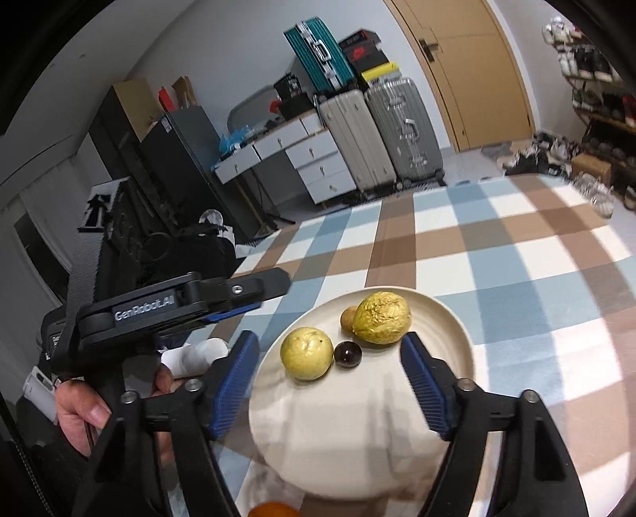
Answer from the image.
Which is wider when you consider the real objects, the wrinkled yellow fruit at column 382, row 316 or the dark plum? wrinkled yellow fruit
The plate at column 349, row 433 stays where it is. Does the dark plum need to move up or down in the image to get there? down
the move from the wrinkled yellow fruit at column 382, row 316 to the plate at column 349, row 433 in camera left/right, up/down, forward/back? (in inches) left: 1.1 / down: 3.7 / back: 1.1
